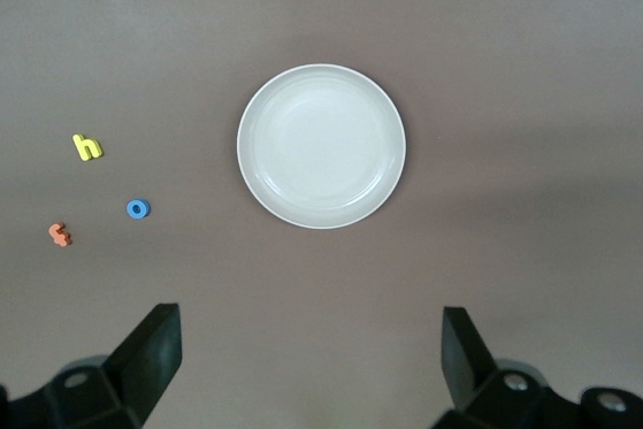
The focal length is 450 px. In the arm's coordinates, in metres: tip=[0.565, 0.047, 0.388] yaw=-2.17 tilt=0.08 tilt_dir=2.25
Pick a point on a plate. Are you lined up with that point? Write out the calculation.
Plate: pixel (322, 135)
Spot straight below the gripper: (339, 144)
Error right in the image ≈ -0.019 m
Error up in the image ≈ 0.012 m
Image right, in the arm's axes = (cos(yaw), sin(yaw)) = (cos(-2.17), sin(-2.17)) = (-0.564, -0.826)
Image up, in the arm's axes = (-sin(yaw), cos(yaw)) = (0.826, -0.564)
Move = error right × image right + error up × image up = -0.019 × (-0.564, -0.826) + 0.012 × (0.826, -0.564) = (0.021, 0.009) m
New position = tip + move = (0.565, 0.047) + (0.021, 0.009) = (0.586, 0.056) m
Distance to move = √(0.021² + 0.009²) = 0.023 m
Lined up (within 0.02 m)? 0.023 ≥ 0.02, so no
